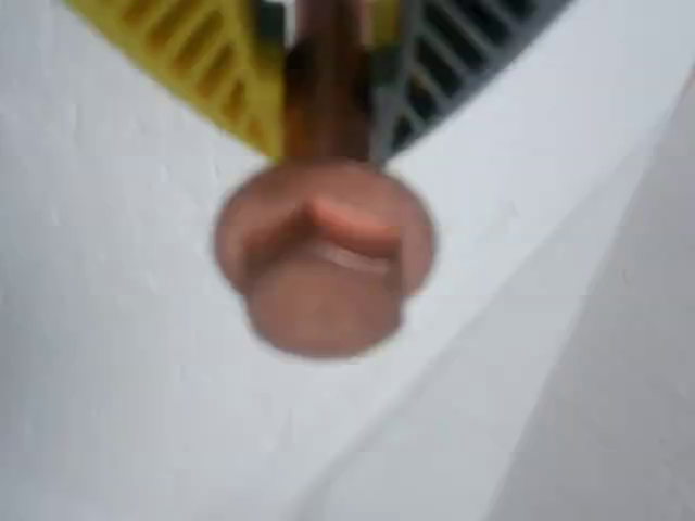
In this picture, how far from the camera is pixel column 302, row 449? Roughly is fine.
30cm.
